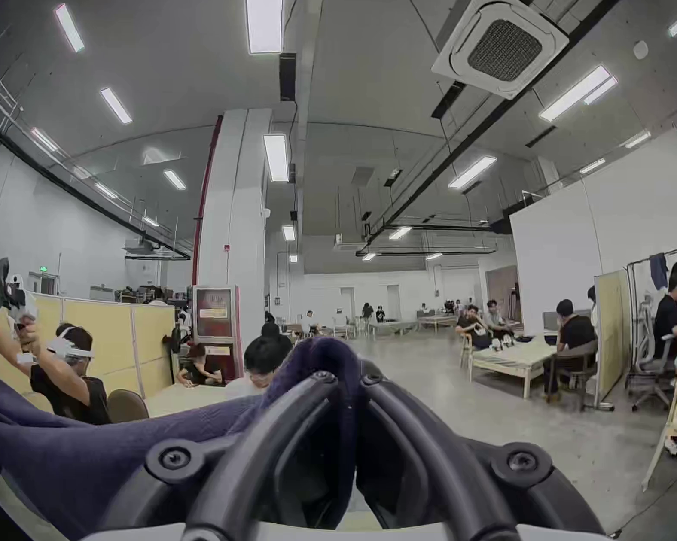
what's the real distance point [179, 139] to point [249, 150]
Round it. -> 2.3 meters
what's the real distance point [180, 359] to point [421, 131]
Round it. -> 6.4 meters
what's the real distance point [423, 394] to point [513, 429]
Round it. -> 1.7 meters
Checking: how far is point [249, 150] from my camera right now? Round it. -> 4.0 meters
Point [423, 394] — depth? Round it. -> 3.2 meters
So how far away from us is point [513, 429] in this picture? Round it. -> 1.7 meters
